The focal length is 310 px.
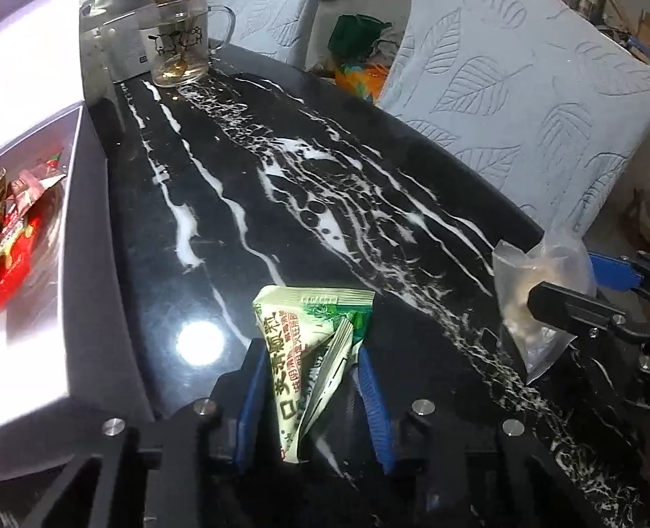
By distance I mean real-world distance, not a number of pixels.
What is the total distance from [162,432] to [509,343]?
0.155m

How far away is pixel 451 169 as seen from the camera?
21.5 cm

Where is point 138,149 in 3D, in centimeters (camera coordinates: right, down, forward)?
(-15.3, -9.6, 21.0)

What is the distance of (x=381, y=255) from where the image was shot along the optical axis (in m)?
0.161

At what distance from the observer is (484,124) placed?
373 millimetres

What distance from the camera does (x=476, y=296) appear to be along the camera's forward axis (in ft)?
0.492

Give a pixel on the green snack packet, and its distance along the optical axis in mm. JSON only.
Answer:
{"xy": [312, 351], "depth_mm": 104}

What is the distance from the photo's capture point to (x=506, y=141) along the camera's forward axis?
0.359m

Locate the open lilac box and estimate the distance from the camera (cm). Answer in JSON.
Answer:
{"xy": [75, 250], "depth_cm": 9.5}

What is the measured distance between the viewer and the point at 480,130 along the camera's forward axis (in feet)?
1.246

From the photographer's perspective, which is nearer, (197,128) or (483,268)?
(483,268)

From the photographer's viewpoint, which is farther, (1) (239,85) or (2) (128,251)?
(1) (239,85)

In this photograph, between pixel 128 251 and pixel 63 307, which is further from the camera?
pixel 128 251

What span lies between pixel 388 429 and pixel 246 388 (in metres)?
0.044

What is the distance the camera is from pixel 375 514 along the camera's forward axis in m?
0.089

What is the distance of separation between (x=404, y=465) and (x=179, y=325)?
0.366 feet

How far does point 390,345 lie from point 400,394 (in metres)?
0.048

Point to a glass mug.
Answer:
(178,49)

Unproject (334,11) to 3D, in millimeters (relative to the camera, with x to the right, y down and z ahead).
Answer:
(83, -1622, 1498)

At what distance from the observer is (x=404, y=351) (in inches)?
5.16
